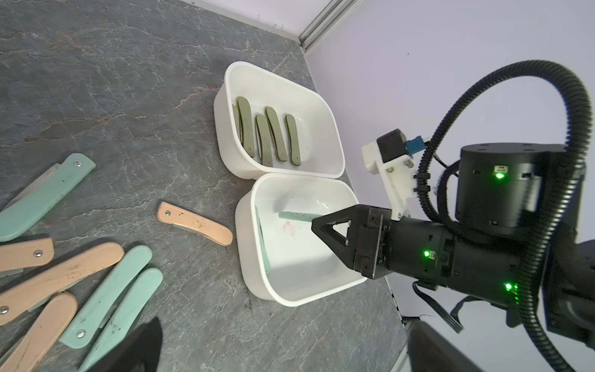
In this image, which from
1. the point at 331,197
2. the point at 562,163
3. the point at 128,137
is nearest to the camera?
the point at 562,163

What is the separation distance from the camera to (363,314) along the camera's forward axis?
0.494 m

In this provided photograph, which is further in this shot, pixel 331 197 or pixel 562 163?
pixel 331 197

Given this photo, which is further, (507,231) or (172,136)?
(172,136)

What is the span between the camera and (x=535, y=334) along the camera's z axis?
6.72 inches

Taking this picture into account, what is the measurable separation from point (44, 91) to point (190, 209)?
0.615 feet

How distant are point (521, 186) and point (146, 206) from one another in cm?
33.3

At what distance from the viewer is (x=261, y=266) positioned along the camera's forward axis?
28.5 centimetres

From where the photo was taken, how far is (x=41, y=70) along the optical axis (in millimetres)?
247

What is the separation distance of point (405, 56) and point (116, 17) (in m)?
0.536

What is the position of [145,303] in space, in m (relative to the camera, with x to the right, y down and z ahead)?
(-0.159, 0.115, 0.247)

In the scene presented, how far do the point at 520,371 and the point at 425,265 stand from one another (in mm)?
550

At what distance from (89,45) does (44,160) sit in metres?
0.150

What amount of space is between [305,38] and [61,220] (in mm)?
657

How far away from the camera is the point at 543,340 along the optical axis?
0.555ft

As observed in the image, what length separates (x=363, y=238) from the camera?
0.785 ft

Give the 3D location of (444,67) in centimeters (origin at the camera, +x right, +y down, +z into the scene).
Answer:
(28.8, -22.0, 53.7)

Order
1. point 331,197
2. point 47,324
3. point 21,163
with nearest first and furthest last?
1. point 47,324
2. point 21,163
3. point 331,197

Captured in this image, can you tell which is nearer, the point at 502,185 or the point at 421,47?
the point at 502,185

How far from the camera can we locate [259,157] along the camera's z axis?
0.426m

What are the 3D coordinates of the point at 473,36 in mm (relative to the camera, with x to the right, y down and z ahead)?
(322, -258, 504)

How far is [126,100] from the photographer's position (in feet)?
0.988

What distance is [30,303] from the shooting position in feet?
0.610
